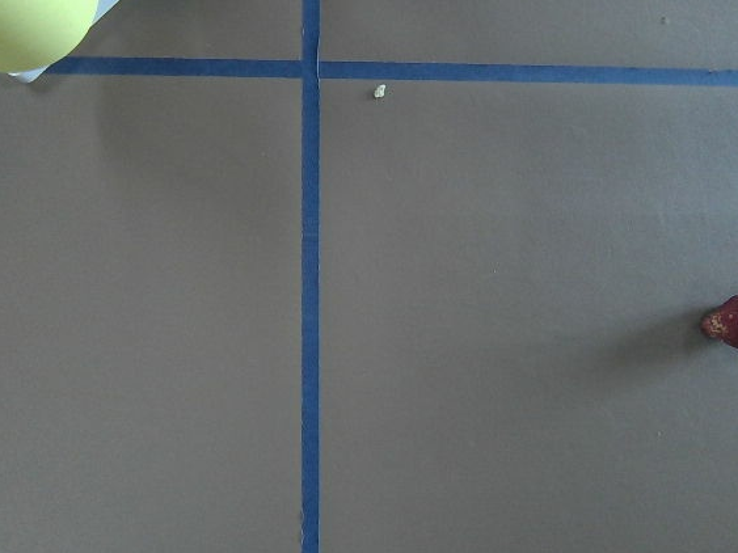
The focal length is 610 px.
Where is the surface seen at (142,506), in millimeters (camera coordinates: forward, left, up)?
(341, 127, -129)

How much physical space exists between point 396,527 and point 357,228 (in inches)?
6.80

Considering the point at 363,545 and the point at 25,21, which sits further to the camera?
the point at 363,545

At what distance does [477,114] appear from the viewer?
0.349 m

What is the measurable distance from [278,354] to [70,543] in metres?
0.157

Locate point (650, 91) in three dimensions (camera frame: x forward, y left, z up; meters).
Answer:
(0.357, -0.164, 0.108)

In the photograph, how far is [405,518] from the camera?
13.89 inches

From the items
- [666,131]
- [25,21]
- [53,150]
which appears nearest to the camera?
[25,21]

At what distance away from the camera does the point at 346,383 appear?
348 millimetres

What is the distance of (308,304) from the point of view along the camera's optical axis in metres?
0.345

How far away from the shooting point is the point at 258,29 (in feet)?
1.109

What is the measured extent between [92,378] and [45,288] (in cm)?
5.6

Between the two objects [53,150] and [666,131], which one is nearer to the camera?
[53,150]

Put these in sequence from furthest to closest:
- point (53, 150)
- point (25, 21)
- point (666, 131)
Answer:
point (666, 131) > point (53, 150) > point (25, 21)

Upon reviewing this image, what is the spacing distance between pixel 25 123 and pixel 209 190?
0.106m

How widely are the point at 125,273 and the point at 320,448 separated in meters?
0.148

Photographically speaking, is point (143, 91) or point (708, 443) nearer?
point (143, 91)

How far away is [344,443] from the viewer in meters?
0.349

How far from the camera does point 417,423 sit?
13.85 inches

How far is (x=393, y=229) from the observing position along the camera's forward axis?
0.347 metres

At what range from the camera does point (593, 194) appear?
14.01 inches

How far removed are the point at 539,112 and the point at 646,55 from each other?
7.2cm

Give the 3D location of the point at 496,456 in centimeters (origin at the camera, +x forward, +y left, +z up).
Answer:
(35.6, -7.3, -10.4)
